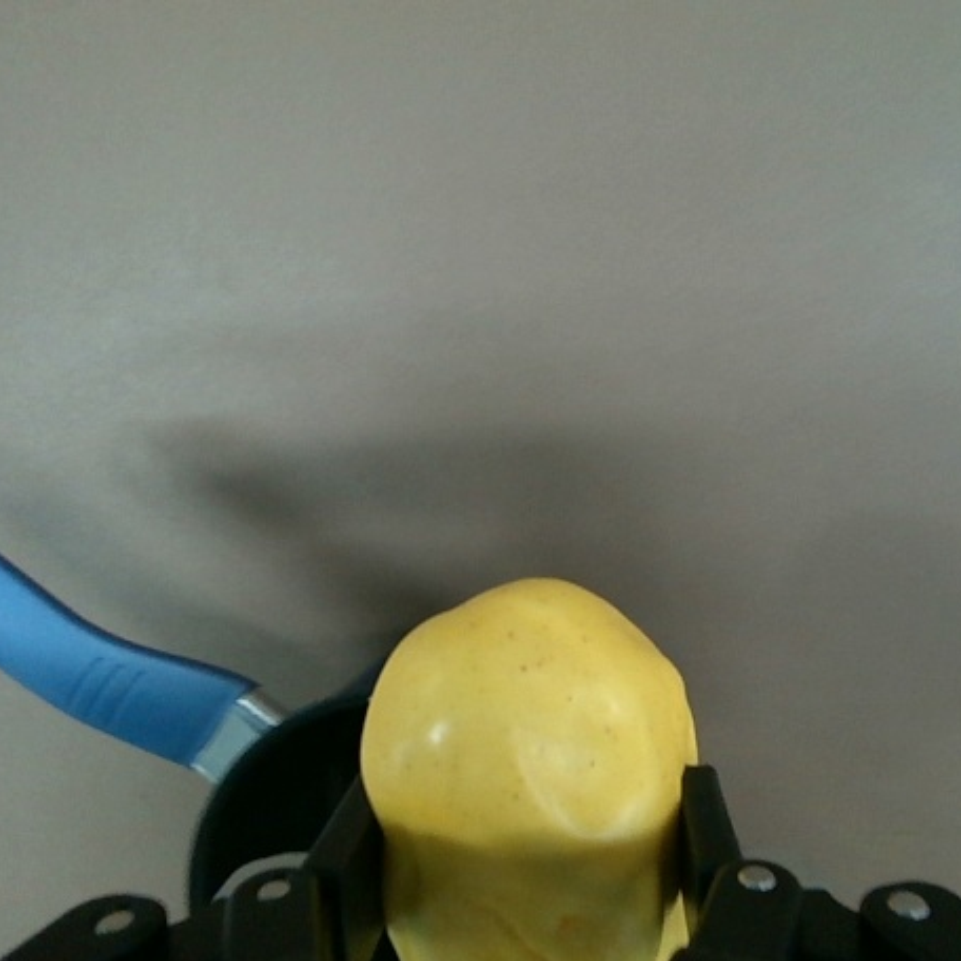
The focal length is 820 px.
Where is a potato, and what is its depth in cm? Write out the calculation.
Location: (527, 742)
Endpoints: (369, 795), (679, 795)
Size in pixels = 679 - 369 = 310 px
True size: about 5.0 cm
Distance = focal length * true size / size in pixels = 820 * 5.0 / 310 = 13.2 cm
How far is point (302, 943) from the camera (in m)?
0.101
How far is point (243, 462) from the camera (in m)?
0.324
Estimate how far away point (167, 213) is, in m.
0.313
